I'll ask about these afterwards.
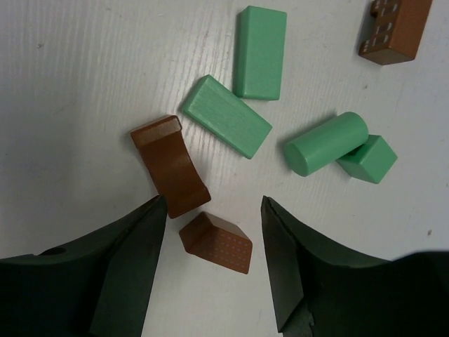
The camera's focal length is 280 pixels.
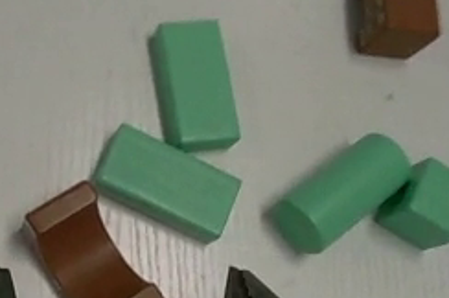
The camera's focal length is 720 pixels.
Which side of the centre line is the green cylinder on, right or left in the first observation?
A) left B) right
B
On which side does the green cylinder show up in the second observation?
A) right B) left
A
